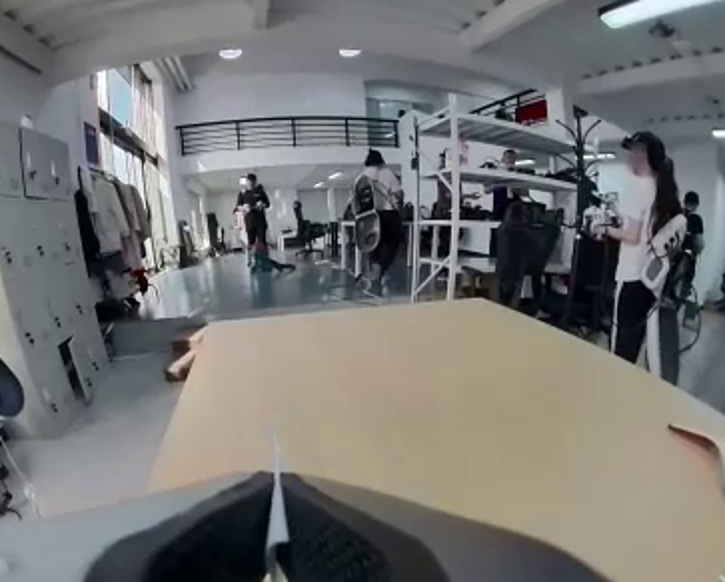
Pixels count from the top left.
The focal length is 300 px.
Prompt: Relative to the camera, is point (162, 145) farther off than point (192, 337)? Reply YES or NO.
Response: YES

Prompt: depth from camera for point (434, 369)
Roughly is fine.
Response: around 63 centimetres

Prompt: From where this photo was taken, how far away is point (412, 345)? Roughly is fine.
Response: around 75 centimetres

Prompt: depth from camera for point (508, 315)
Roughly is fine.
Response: around 101 centimetres

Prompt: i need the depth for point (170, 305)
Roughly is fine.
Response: around 267 centimetres

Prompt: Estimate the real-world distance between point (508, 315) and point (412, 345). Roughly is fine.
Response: around 44 centimetres

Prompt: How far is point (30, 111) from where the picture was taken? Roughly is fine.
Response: around 127 centimetres

